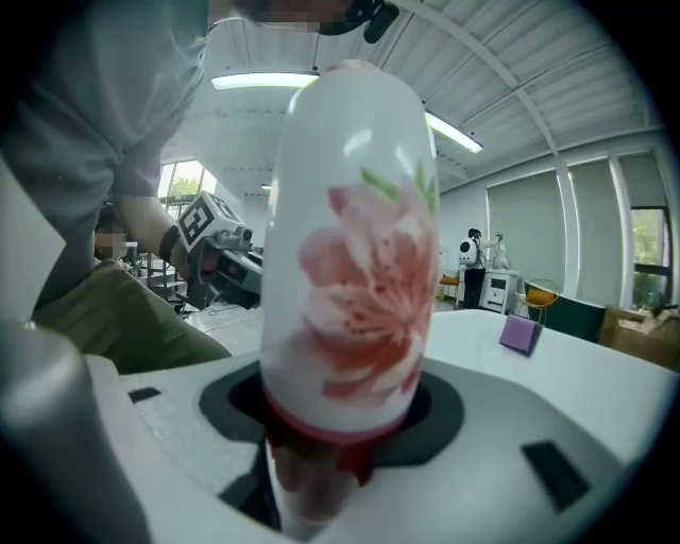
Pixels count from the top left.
Point (466, 177) sits 2.44 metres from the camera.
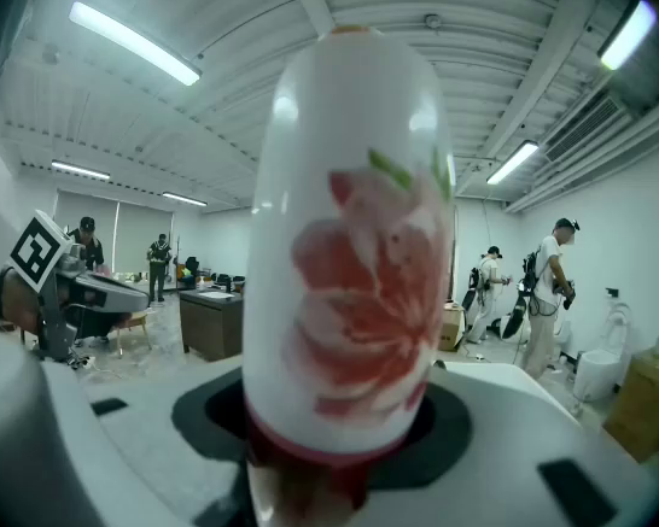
Point (220, 140) sits 2.08 metres from the camera.
